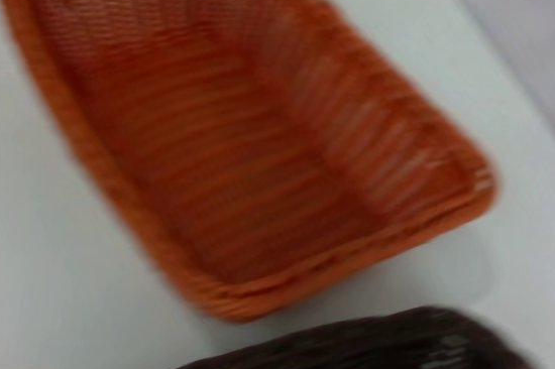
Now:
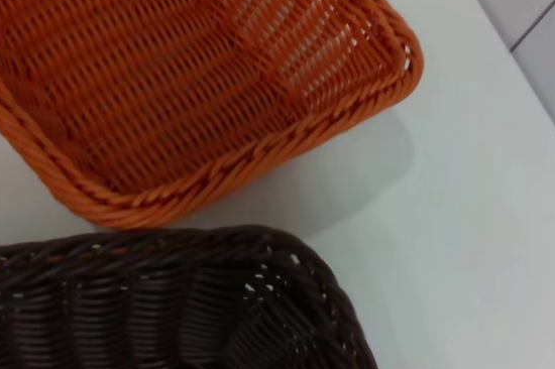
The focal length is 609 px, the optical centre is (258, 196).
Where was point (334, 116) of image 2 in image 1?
[413, 228]
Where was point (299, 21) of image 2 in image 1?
[379, 146]
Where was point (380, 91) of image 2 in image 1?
[456, 208]
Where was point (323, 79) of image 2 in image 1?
[402, 196]
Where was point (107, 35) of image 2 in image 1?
[211, 155]
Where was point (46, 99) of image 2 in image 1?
[157, 206]
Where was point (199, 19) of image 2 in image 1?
[290, 143]
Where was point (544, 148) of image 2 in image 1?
out of view
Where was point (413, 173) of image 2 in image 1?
[490, 289]
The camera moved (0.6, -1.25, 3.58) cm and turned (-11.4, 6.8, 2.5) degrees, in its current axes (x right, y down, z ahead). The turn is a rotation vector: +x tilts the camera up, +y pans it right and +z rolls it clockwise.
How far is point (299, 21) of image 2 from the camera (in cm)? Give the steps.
Match in image 1: (379, 146)
Lens distortion: small
Without the rotation = (379, 146) rotated by (11.4, -6.8, -2.5) degrees = (303, 18)
Shift in x = 303 − 299 = 4 px, too small to triangulate
Estimated depth ≈ 36.1 cm
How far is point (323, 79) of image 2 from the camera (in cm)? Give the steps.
Match in image 1: (402, 196)
Lens distortion: small
Without the rotation = (402, 196) rotated by (11.4, -6.8, -2.5) degrees = (327, 70)
Shift in y = 70 − 79 = -9 px, too small to triangulate
Estimated depth ≈ 36.0 cm
